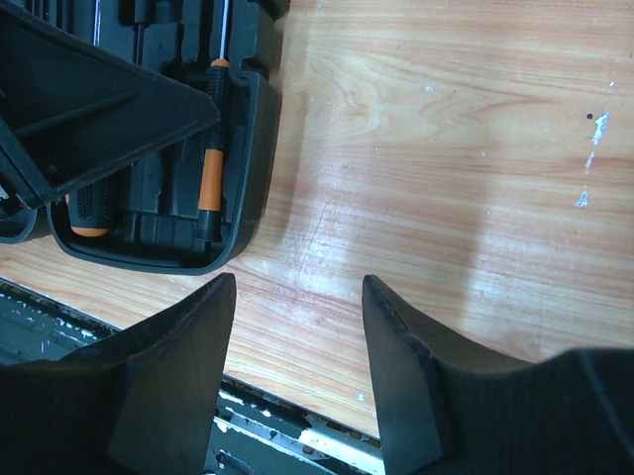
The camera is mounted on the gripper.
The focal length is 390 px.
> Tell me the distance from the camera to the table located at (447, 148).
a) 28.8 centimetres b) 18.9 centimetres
b) 18.9 centimetres
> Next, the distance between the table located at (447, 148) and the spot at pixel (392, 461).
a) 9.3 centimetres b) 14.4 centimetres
b) 14.4 centimetres
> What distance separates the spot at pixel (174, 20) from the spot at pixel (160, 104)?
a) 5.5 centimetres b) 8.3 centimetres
b) 8.3 centimetres
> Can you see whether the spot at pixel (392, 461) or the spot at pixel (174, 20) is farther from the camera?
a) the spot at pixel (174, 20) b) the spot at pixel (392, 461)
a) the spot at pixel (174, 20)
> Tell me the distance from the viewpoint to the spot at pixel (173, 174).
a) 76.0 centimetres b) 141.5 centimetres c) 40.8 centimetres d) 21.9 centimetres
d) 21.9 centimetres
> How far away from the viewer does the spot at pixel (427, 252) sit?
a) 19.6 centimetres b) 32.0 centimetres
a) 19.6 centimetres
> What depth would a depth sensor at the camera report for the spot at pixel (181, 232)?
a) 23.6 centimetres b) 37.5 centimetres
a) 23.6 centimetres
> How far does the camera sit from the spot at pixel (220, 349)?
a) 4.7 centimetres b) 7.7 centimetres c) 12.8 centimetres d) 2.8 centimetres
c) 12.8 centimetres
